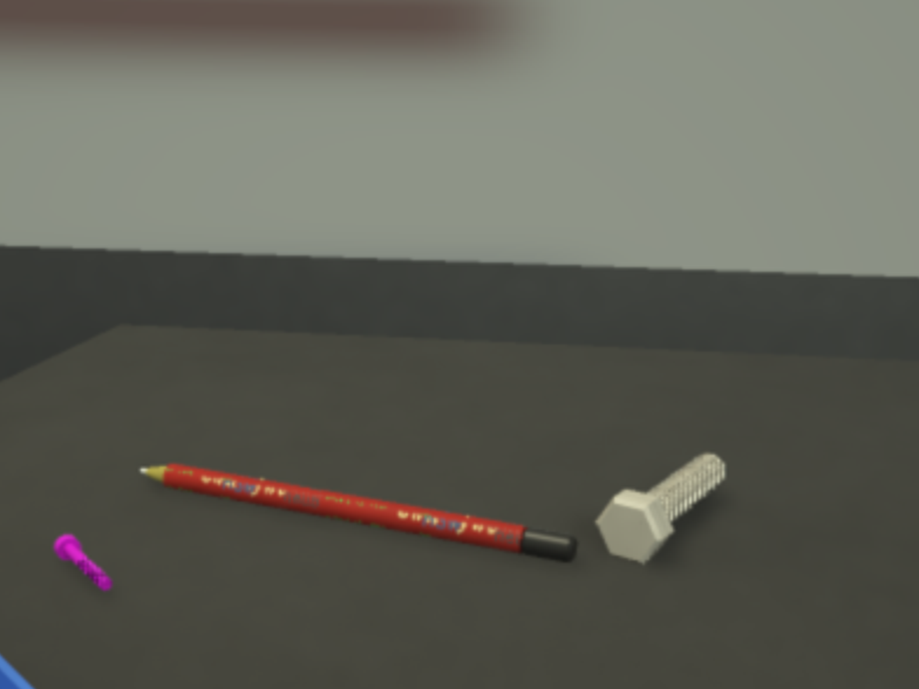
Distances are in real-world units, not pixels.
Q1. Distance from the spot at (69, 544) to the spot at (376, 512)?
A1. around 7.7 centimetres

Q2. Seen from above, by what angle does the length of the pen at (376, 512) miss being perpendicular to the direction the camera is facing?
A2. around 22 deg

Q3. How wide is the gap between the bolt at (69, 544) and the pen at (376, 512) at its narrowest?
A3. around 4.4 centimetres

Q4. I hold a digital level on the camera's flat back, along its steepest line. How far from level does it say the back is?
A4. around 77 deg

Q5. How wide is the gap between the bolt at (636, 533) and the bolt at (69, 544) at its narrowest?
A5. around 11.8 centimetres

